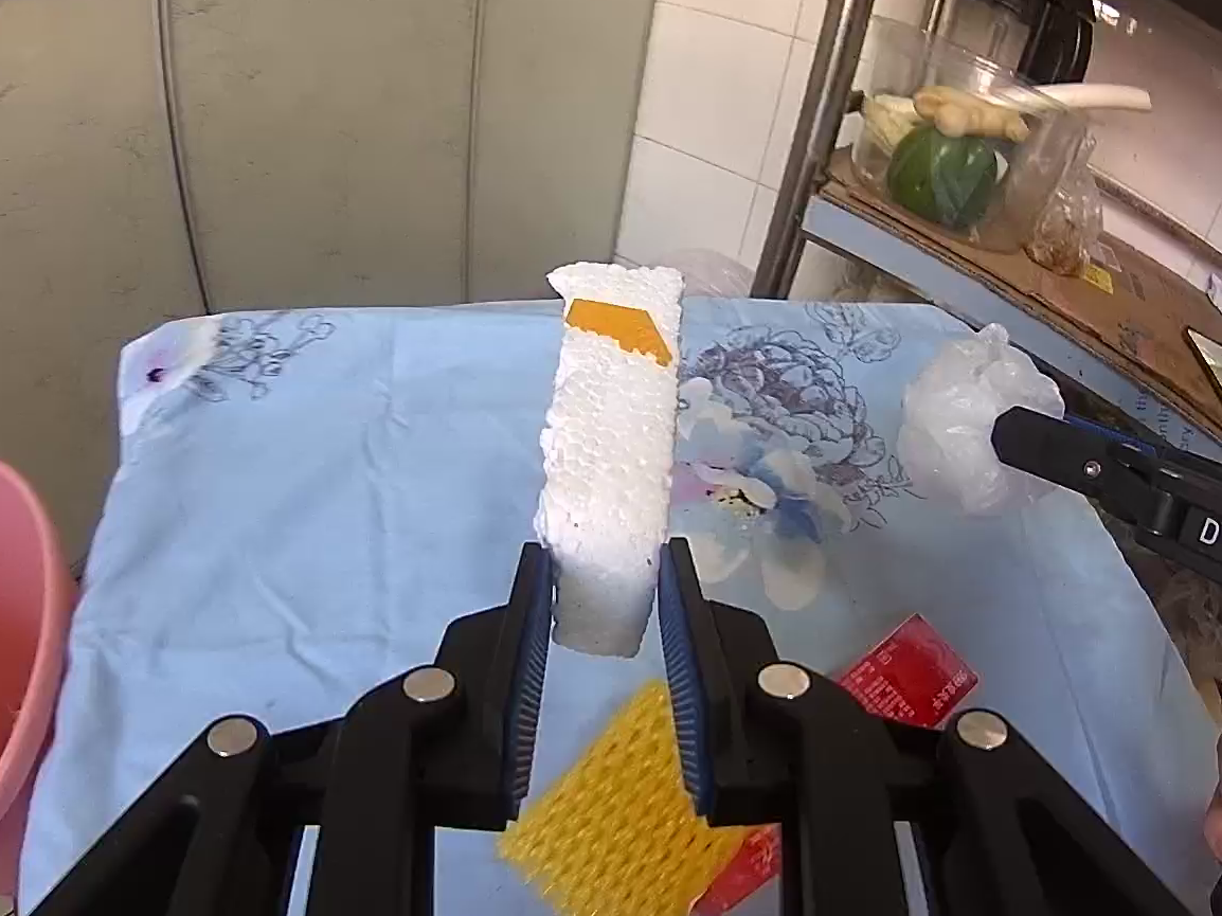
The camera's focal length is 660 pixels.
Reading this photo right to left, which comes first, the red packet at (909, 669) or the long white foam block at (613, 443)? Answer: the red packet
Which way do you tap the red packet at (909, 669), left or right in this view, to close the gap between it and the long white foam block at (613, 443)? Answer: left
If you ran a tape measure from the lens to each object, which of the long white foam block at (613, 443) or the red packet at (909, 669) would give the larger reading? Answer: the red packet
